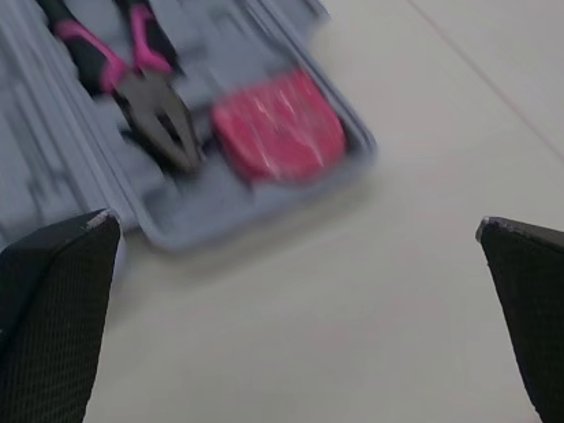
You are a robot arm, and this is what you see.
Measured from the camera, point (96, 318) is 3.5 in away.
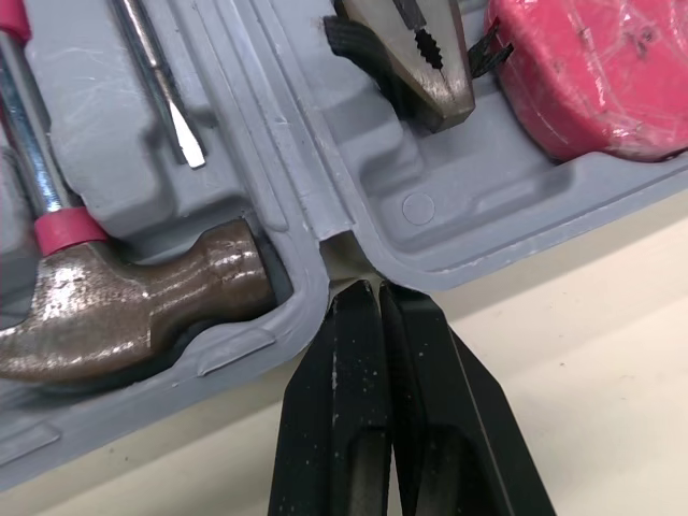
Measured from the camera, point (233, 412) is 3.8 in away.
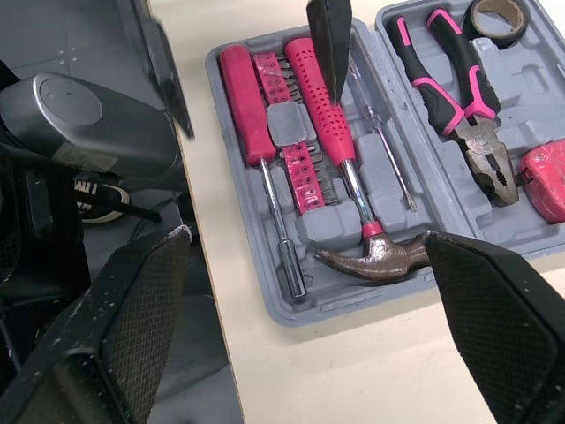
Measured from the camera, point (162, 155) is 16.0 in away.
